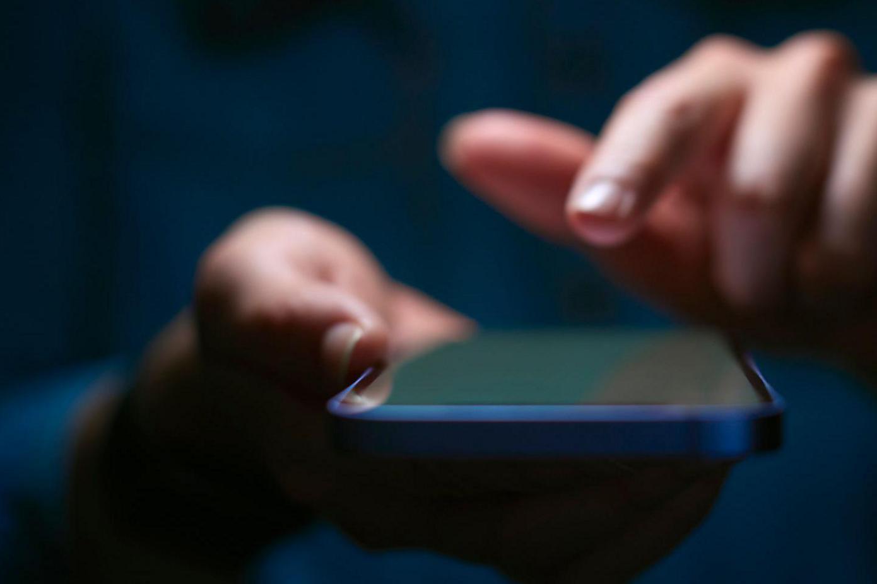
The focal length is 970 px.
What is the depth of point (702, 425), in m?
0.138
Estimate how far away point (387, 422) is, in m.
0.143
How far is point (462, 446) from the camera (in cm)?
14.1
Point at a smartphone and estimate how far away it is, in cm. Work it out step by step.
Location: (565, 400)
Edge pixels: (329, 403), (778, 396)
Size in pixels = √((778 - 329)² + (403 - 396)²) = 449 px
Physical size ≈ 7.1 cm
Depth = focal length · physical size / size in pixels = 970 · 7.1 / 449 = 15.3 cm
